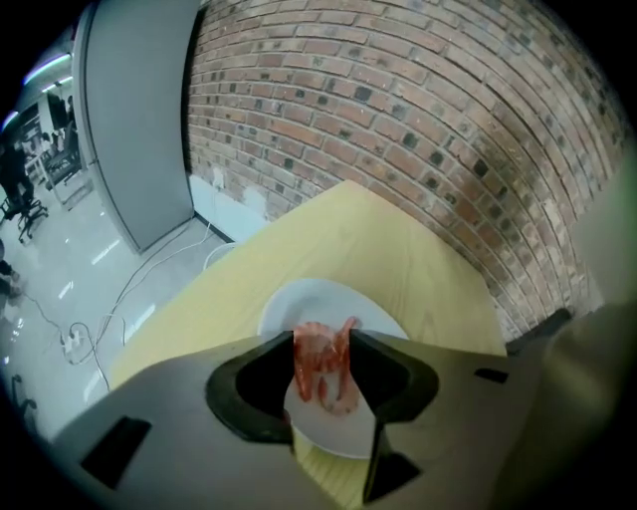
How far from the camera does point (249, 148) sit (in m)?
0.524

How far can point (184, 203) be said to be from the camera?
0.842 m

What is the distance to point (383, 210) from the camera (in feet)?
1.212

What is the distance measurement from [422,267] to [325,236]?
0.200 metres

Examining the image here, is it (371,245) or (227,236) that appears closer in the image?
(371,245)

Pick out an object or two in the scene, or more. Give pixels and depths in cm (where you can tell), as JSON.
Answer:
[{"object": "pink shrimp", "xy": [325, 367]}, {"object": "white plate", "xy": [317, 303], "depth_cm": 13.9}]

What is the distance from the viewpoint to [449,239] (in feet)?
1.352

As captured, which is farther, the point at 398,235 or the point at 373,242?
the point at 398,235

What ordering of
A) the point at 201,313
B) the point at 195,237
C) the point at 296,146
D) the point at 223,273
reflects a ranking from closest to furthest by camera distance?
1. the point at 201,313
2. the point at 223,273
3. the point at 296,146
4. the point at 195,237

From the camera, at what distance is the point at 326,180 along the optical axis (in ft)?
1.608

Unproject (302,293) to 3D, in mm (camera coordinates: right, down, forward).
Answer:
(-17, 34, 136)

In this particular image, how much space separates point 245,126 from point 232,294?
701 millimetres

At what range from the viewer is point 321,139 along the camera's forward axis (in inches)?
16.07

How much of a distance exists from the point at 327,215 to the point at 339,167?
29.1 cm

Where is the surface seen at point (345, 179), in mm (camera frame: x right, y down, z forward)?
(82, -253, 460)

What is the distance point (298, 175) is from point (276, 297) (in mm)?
526

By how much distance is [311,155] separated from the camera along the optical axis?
17.95 inches

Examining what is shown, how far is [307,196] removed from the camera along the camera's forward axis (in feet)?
1.845
